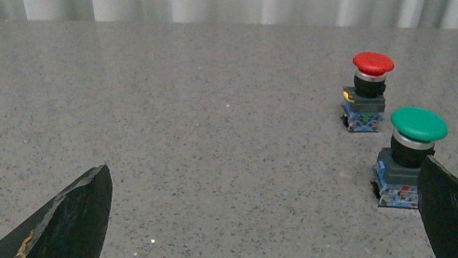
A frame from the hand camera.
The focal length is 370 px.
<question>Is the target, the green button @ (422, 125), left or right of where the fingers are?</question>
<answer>right</answer>
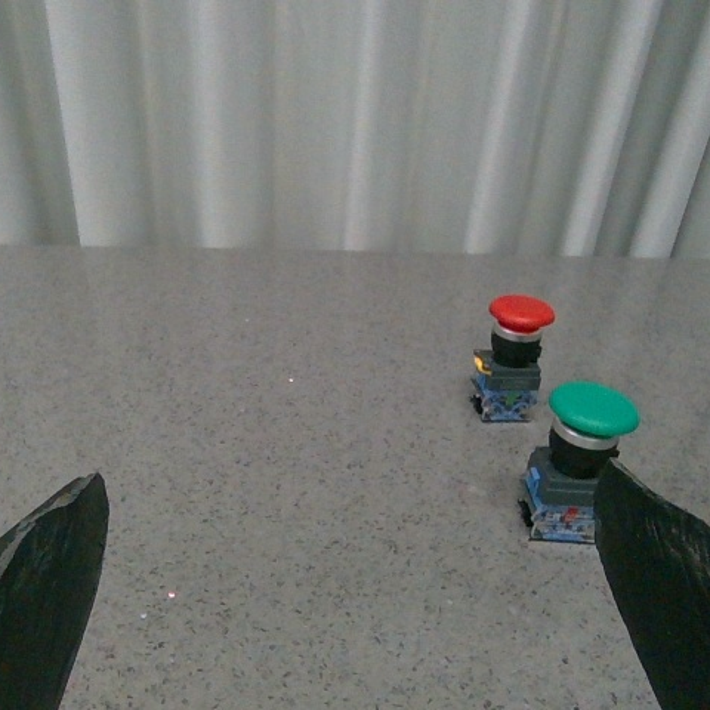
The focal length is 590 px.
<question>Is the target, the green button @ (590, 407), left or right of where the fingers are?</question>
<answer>right</answer>
